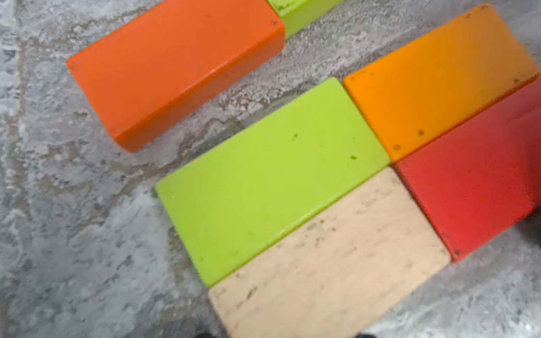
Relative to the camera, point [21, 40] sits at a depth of 11.3 cm.
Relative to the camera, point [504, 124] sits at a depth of 9.4 cm.
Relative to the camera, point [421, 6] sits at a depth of 11.5 cm.
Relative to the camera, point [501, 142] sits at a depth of 9.2 cm.
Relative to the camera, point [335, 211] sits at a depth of 9.1 cm.
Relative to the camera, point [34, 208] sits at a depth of 10.3 cm.
